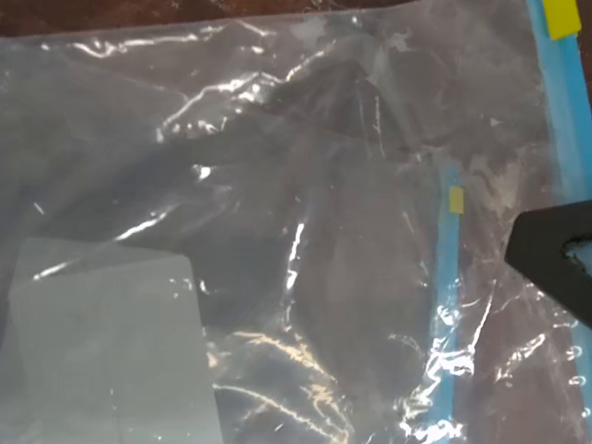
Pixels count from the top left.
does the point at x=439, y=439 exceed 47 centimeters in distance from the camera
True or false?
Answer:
false
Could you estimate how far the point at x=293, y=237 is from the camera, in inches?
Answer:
about 9.1 inches
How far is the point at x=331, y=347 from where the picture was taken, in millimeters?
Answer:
about 231 millimeters
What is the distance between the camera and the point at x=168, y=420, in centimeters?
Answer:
about 20.7 centimeters
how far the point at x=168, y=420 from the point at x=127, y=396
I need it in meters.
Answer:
about 0.018 meters
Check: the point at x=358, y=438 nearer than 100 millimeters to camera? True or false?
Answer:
false
